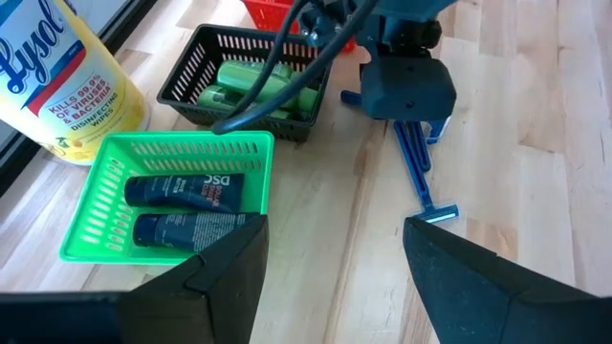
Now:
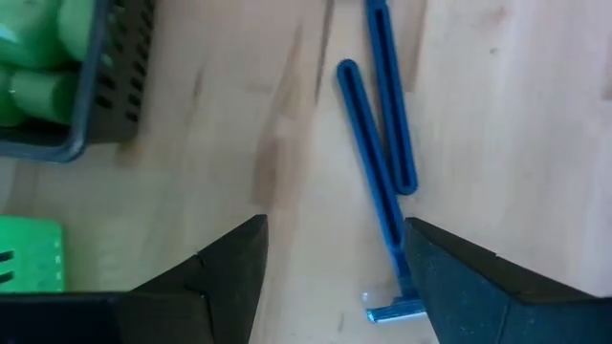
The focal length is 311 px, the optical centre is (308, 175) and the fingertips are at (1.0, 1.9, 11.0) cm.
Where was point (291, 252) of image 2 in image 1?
[371, 195]
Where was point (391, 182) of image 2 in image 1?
[419, 167]
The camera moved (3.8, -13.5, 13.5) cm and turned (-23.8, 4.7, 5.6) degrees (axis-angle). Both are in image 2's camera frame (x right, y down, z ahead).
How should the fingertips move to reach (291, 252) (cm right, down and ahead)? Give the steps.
Same point in image 1: (371, 195)
Lens distortion: small
Corrected for the turn = (371, 195) rotated by (23.8, -4.7, -5.6) degrees = (343, 56)
Parallax in y = 56 - 252 = -196 px
Pixels from centre = 56 - 175 = -119 px
Depth = (focal length * move down - pixels from centre * move ahead) / parallax = (311 * (-13.5) - (-119) * 13.5) / (-196) = (-4198.5 - (-1606.5)) / (-196) = -2592 / (-196) = 13.2 cm
Right of the camera = (x - centre x) * depth / focal length = (291 - 308) * 13.2 / 311 = -0.7 cm
Down from the camera = (y - centre y) * depth / focal length = (252 - 175) * 13.2 / 311 = 3.3 cm
Offset = (right, down, depth) - fingertips = (-0.7, 3.3, 13.2) - (1.0, 1.9, 11.0) = (-1.7, 1.4, 2.2) cm
Between the fingers? no
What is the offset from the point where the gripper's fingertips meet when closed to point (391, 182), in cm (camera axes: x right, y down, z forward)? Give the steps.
Same point in image 1: (419, 167)
Lens distortion: small
Corrected for the turn = (419, 167) rotated by (23.8, -4.7, -5.6) degrees = (393, 19)
Parallax in y = 19 - 182 = -163 px
Pixels from centre = 19 - 175 = -156 px
Depth = (focal length * move down - pixels from centre * move ahead) / parallax = (311 * (-13.5) - (-156) * 13.5) / (-163) = (-4198.5 - (-2106)) / (-163) = -2092.5 / (-163) = 12.8 cm
Right of the camera = (x - centre x) * depth / focal length = (391 - 308) * 12.8 / 311 = 3.4 cm
Down from the camera = (y - centre y) * depth / focal length = (182 - 175) * 12.8 / 311 = 0.3 cm
Offset = (right, down, depth) - fingertips = (3.4, 0.3, 12.8) - (1.0, 1.9, 11.0) = (2.4, -1.6, 1.8) cm
Between the fingers? no
